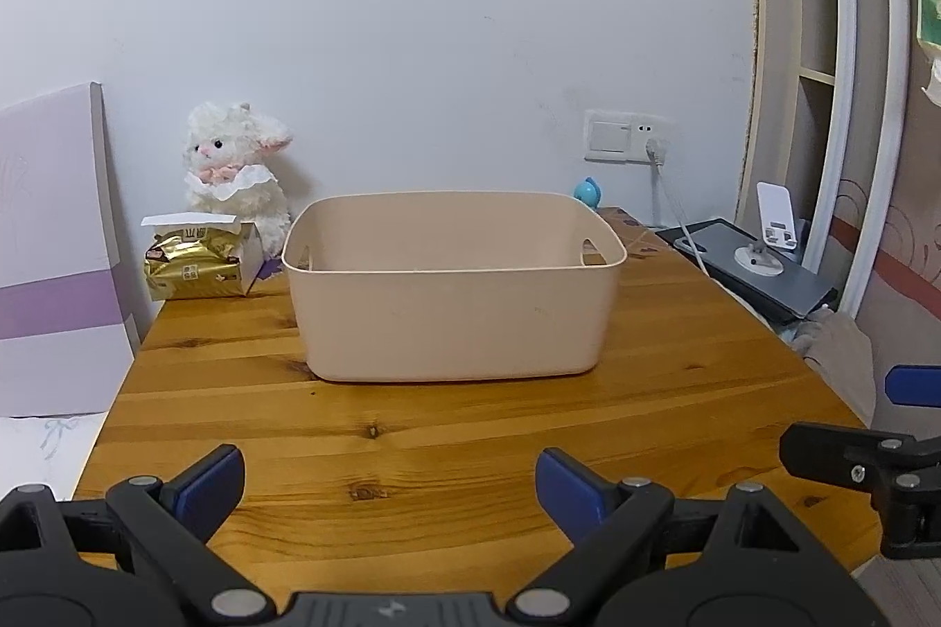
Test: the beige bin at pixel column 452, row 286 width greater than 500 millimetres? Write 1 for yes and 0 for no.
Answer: 0
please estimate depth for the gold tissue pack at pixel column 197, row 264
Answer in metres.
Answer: 0.614 metres.
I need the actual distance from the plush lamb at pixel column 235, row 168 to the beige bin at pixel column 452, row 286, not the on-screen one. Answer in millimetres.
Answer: 430 millimetres.
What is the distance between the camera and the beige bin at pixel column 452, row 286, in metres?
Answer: 0.388 metres.
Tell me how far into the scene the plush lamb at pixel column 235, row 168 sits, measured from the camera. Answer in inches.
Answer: 26.4 inches.
